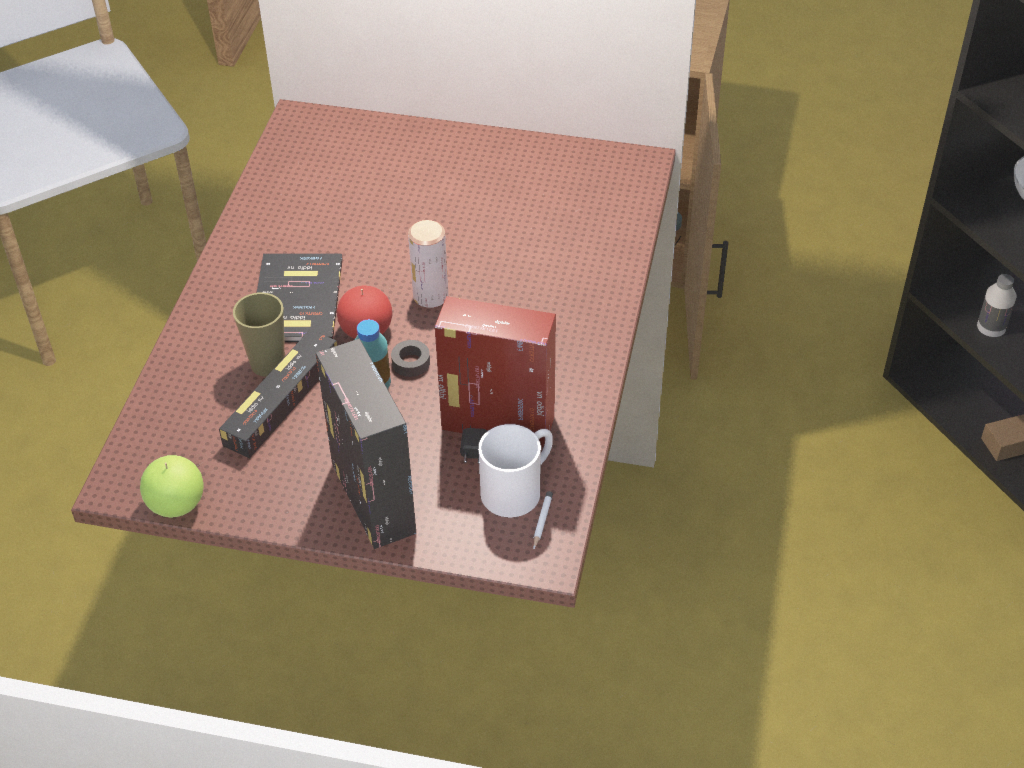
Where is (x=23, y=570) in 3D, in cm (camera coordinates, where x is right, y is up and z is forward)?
(-94.2, -36.0, 303.4)

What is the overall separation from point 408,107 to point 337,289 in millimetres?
439

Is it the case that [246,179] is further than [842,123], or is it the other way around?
[842,123]

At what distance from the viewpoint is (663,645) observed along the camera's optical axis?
290.4 cm

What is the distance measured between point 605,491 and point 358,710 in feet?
2.224

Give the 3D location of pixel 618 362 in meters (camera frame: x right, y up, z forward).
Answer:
(0.153, 0.031, 2.263)

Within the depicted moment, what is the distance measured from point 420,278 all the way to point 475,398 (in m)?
0.264

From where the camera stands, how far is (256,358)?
2.220m

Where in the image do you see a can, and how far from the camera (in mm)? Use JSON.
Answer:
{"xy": [428, 263], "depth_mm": 2269}

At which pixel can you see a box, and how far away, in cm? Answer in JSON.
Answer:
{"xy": [275, 396], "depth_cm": 217.5}

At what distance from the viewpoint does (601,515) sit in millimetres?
3109

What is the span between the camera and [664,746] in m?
2.764

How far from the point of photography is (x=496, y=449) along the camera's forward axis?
2.085 metres

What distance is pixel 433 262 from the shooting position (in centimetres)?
227.0

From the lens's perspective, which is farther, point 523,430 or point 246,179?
point 246,179

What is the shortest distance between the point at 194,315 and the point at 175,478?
1.239 feet

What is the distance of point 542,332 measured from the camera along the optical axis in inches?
79.53

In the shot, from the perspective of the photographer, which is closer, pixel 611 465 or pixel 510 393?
pixel 510 393

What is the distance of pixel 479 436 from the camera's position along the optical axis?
213.7cm
